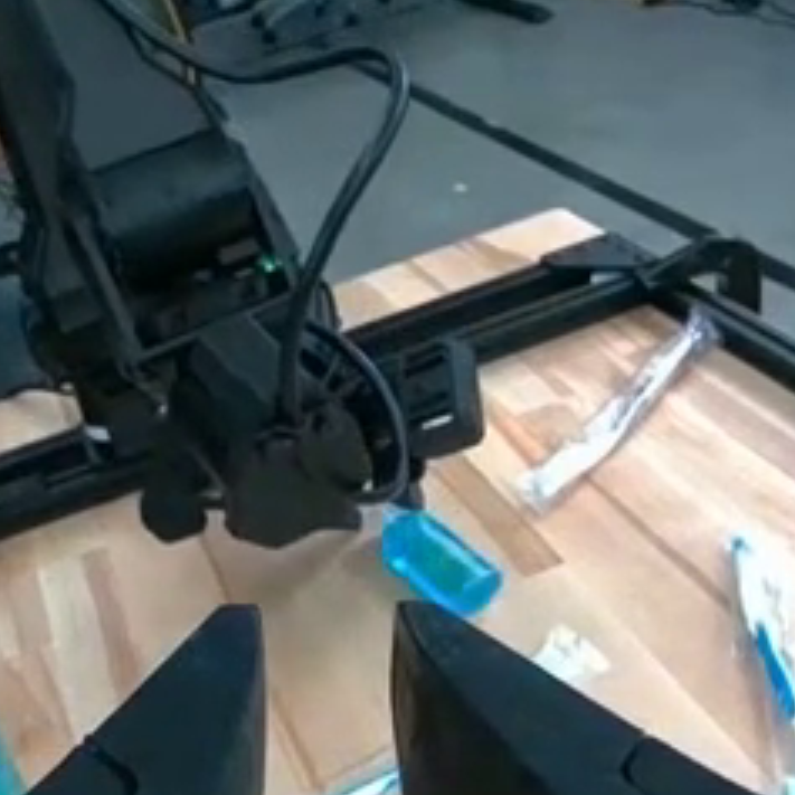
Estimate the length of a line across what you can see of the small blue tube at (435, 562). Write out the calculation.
True size ≈ 6.8 cm
Opposite edges: (385, 520), (486, 604)
Size in pixels = √((486 − 385)² + (604 − 520)²) = 131 px
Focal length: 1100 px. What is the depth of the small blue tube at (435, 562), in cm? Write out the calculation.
Depth = focal length × true size / size in pixels = 1100 × 6.8 / 131 = 57.1 cm
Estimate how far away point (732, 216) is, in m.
2.671
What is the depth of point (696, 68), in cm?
354.7
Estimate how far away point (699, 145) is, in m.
3.056
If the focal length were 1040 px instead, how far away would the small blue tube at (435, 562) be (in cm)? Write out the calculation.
Depth = focal length × true size / size in pixels = 1040 × 6.8 / 131 = 54.0 cm
